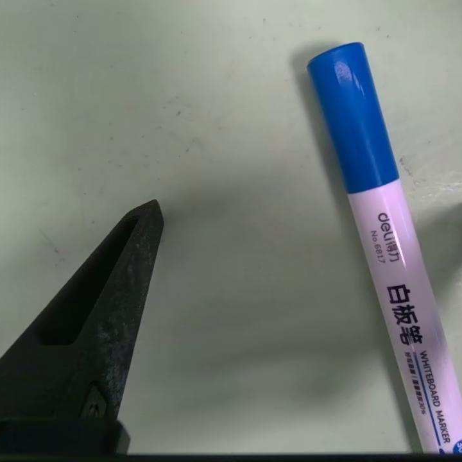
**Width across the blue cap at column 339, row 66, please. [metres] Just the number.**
0.014

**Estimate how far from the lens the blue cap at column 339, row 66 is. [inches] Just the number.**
4.2

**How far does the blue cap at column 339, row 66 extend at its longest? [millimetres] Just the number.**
38

